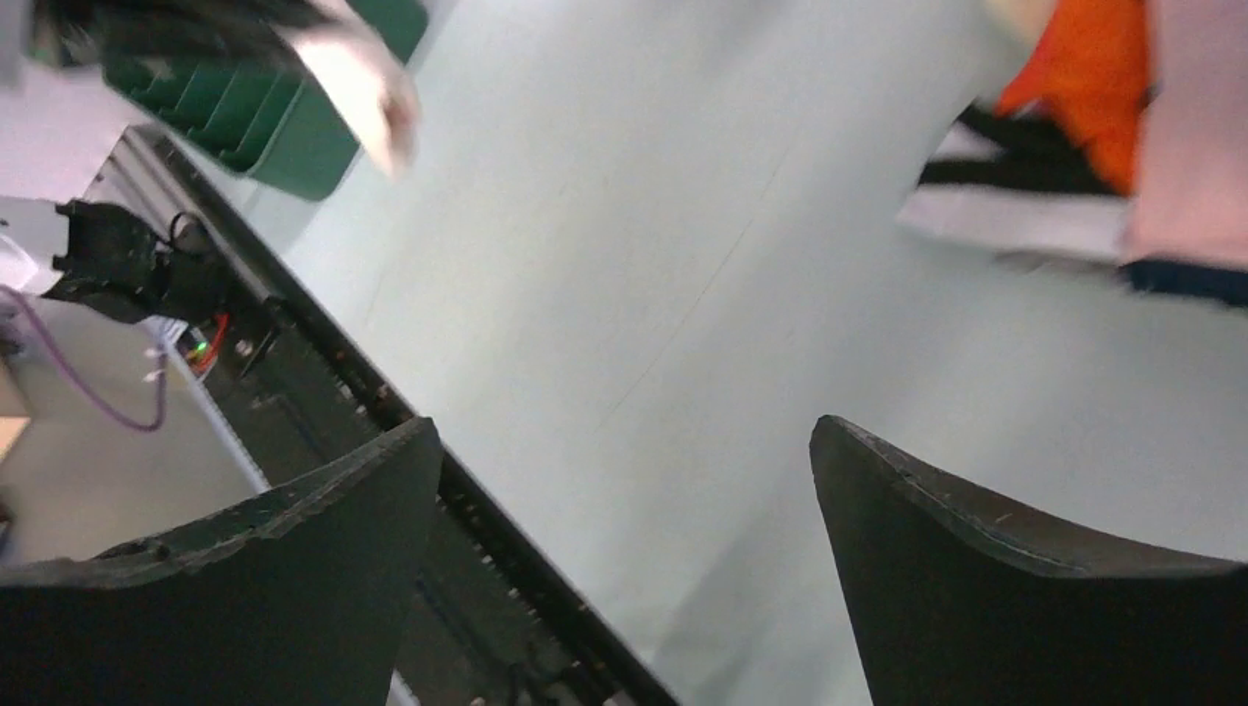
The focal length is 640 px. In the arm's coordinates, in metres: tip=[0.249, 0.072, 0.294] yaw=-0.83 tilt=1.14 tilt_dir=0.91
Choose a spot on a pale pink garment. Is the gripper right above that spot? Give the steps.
Pale pink garment: at (1189, 227)
Spot straight below the gripper: (779, 473)
Error right in the picture: about 0.209 m
Error up in the picture: about 0.113 m
Picture right, in the arm's axes = (cos(yaw), sin(yaw)) = (cos(-0.83), sin(-0.83)) = (0.675, -0.738)
Picture up, in the arm's axes = (-sin(yaw), cos(yaw)) = (0.738, 0.675)
Move = error right * picture right + error up * picture up = 0.209 * (0.675, -0.738) + 0.113 * (0.738, 0.675) = (0.224, -0.078) m
Target = tip + move = (0.249, 0.072) + (0.224, -0.078) = (0.473, -0.006) m
Length of the move = sqrt(0.224^2 + (-0.078)^2) = 0.237 m
Lined up (within 0.02 m)? 0.237 >= 0.02, so no
